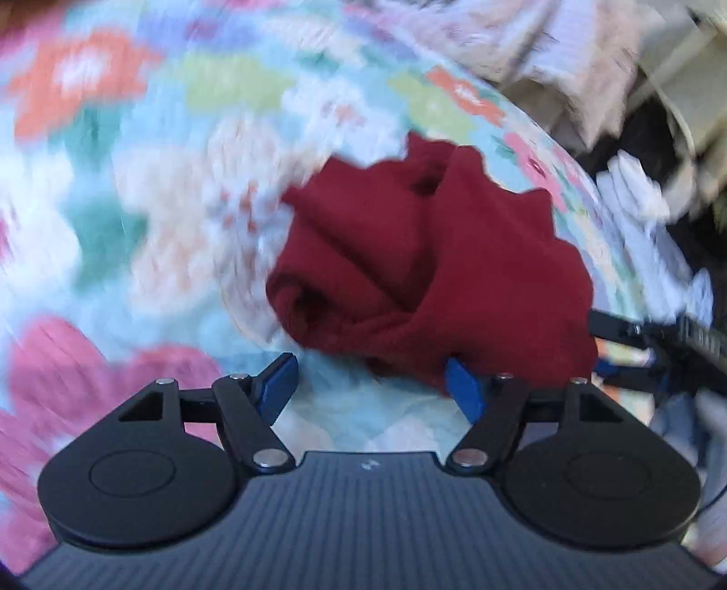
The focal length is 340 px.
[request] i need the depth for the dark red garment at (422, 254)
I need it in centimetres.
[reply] 17 centimetres
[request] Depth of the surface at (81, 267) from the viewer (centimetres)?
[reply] 12 centimetres
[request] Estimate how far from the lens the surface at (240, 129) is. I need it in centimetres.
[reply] 22 centimetres
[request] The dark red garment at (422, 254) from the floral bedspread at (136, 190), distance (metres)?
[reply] 0.17 metres
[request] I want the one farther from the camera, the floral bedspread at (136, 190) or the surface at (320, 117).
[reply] The surface at (320, 117)
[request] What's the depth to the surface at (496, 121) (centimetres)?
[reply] 53 centimetres
